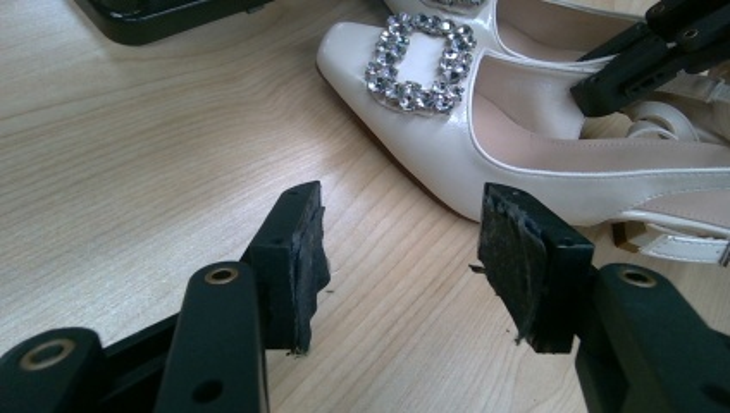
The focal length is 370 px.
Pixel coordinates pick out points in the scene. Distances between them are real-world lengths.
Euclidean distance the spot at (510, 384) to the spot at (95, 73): 21.7 centimeters.
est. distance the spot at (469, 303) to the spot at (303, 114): 11.7 centimeters.
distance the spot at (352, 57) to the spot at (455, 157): 6.3 centimeters.
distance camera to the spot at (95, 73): 15.1 centimeters.
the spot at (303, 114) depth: 17.9 centimeters.
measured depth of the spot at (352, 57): 16.3 centimeters.
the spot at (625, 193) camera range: 14.9 centimeters.
